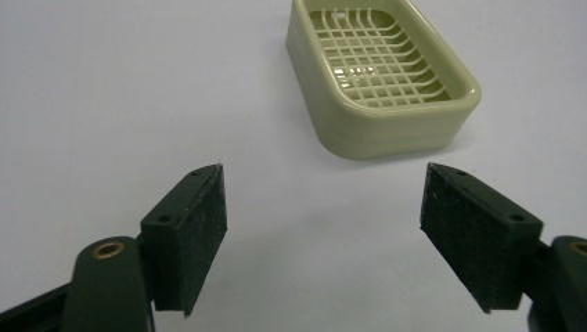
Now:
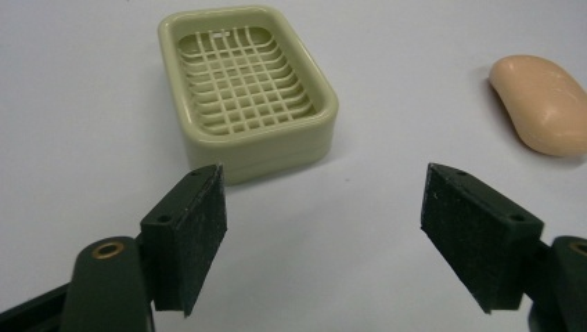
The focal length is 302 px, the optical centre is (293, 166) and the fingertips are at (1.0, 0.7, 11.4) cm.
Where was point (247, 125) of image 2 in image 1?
[380, 102]
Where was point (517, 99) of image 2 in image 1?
out of view
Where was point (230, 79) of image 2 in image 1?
[358, 57]
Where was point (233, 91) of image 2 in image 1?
[362, 69]
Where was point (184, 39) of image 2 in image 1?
[311, 14]
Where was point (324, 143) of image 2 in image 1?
[455, 130]
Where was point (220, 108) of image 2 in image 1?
[353, 83]
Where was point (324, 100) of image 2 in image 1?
[464, 86]
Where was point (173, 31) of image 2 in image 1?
[305, 3]
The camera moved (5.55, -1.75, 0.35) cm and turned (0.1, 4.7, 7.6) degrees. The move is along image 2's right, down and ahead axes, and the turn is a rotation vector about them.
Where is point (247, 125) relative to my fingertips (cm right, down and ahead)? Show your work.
Same point in image 1: (380, 102)
Lens distortion: small
Without the rotation = (380, 102) rotated by (-0.1, -4.7, -7.6) degrees = (345, 95)
Parallax in x = 345 - 247 = 98 px
Pixels from centre = 345 - 293 = 52 px
Depth = (focal length × move right - pixels from centre × move ahead) / parallax = (302 × 5.55 - 52 × 0.35) / 98 = (1676.1 - 18.2) / 98 = 1657.9 / 98 = 16.9 cm
Right of the camera = (x - centre x) × depth / focal length = (247 - 293) × 16.9 / 302 = -2.6 cm
Down from the camera = (y - centre y) × depth / focal length = (125 - 166) × 16.9 / 302 = -2.3 cm
From the fingertips = (right, down, depth) - fingertips = (-2.6, -2.3, 16.9) - (1.0, 0.7, 11.4) = (-3.6, -3.0, 5.5) cm
Is that point where the fingertips would close? no
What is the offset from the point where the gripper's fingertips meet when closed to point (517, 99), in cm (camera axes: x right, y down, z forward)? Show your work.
Same point in image 1: out of view, so can't triangulate
Depth ≈ 19.9 cm
Right of the camera ≈ 15.0 cm
Down from the camera ≈ -4.5 cm
From the fingertips = (right, down, depth) - fingertips = (15.0, -4.5, 19.9) - (1.0, 0.7, 11.4) = (14.0, -5.2, 8.5) cm
Is that point where the fingertips would close? no
